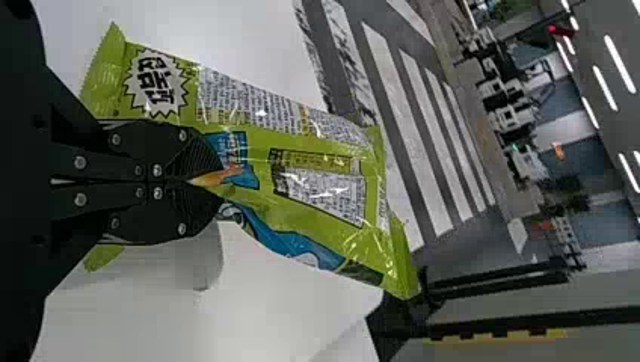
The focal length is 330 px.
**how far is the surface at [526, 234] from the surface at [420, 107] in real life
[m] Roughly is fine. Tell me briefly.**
That's roughly 5.1 m.

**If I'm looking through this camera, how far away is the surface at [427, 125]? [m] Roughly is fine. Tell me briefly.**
Estimated at 3.9 m.

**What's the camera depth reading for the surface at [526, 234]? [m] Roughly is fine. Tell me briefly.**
7.2 m.

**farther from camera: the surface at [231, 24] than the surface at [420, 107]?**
No.

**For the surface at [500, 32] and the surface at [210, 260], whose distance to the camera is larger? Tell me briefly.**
It's the surface at [500, 32].

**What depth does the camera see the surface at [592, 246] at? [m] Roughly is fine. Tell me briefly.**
Around 11.6 m.

